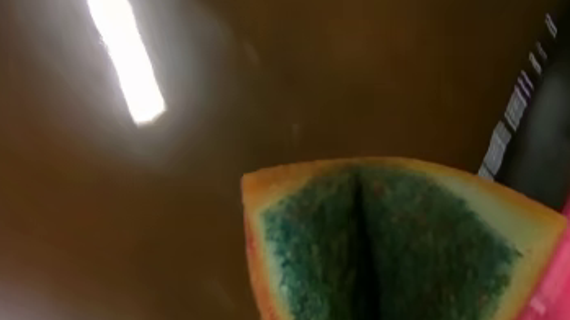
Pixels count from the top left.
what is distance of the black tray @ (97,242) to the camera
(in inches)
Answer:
The camera is 6.7 inches from the black tray @ (97,242).
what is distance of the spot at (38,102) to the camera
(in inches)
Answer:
The camera is 6.7 inches from the spot at (38,102).
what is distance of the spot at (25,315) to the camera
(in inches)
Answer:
The camera is 6.7 inches from the spot at (25,315).
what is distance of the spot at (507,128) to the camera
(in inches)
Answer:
The camera is 6.4 inches from the spot at (507,128).
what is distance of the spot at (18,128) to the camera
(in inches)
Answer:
The camera is 6.7 inches from the spot at (18,128).
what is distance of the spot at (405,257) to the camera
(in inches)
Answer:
The camera is 3.0 inches from the spot at (405,257).
